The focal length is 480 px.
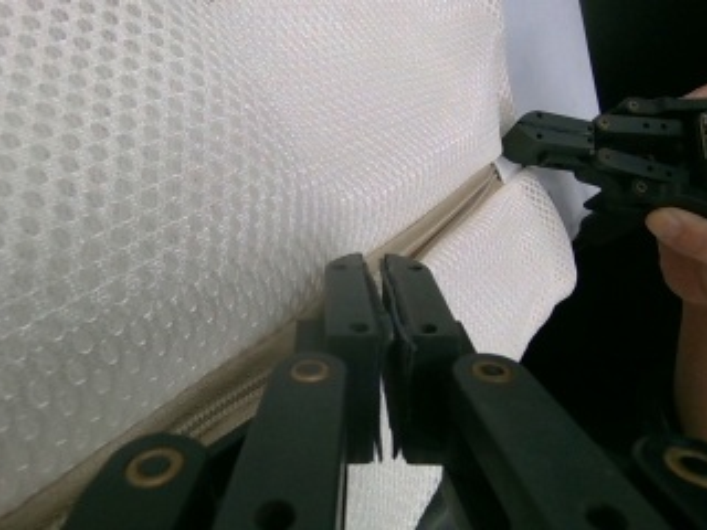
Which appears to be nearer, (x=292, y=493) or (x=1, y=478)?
(x=292, y=493)

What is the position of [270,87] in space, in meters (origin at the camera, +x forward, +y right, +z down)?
(0.134, -0.023, -0.050)

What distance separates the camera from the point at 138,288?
0.096m

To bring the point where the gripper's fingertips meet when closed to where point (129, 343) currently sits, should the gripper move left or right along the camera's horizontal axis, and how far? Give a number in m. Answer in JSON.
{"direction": "left", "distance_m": 0.049}

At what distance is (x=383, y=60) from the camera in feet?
0.579

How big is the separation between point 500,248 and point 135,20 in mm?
174

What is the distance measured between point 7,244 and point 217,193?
44mm

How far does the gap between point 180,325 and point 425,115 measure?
0.433 ft

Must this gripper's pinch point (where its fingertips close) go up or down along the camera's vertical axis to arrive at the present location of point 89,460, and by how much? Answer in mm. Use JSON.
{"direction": "down", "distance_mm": 25}

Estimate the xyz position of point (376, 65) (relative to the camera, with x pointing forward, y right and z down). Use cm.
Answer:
(17.4, 0.8, -7.2)

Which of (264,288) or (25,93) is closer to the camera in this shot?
(25,93)

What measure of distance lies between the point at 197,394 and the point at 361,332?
35 mm

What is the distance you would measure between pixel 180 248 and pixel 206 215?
1.0 centimetres

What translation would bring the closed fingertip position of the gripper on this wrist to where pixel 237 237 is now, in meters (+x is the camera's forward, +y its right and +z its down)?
(0.001, -0.031, -0.014)

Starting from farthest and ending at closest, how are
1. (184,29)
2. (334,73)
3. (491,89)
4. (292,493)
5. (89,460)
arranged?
(491,89) > (334,73) > (184,29) > (89,460) > (292,493)

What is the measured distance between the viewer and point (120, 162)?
9.4cm

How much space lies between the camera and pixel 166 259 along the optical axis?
0.100m

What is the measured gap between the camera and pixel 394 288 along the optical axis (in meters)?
0.097

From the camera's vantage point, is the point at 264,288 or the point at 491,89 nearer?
the point at 264,288

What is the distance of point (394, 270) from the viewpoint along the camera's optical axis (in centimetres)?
10.5

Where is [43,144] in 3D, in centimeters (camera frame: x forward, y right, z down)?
(8.4, -5.7, -2.2)

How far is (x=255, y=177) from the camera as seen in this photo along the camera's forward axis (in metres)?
0.120

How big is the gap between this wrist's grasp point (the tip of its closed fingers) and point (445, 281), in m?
0.077

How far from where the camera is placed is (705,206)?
235mm

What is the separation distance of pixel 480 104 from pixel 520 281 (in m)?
0.085

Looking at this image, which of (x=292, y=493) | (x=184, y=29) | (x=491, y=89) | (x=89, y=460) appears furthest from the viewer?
(x=491, y=89)

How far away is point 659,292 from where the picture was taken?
39.1 centimetres
